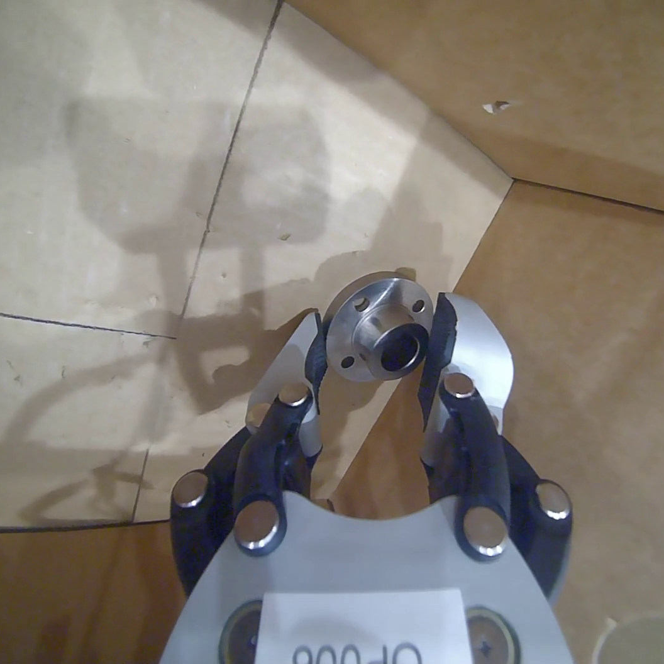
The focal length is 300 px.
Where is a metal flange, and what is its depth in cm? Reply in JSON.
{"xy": [363, 314], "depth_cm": 12.1}
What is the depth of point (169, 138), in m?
0.079
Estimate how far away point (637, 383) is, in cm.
8.8
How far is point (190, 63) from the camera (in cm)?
7.3
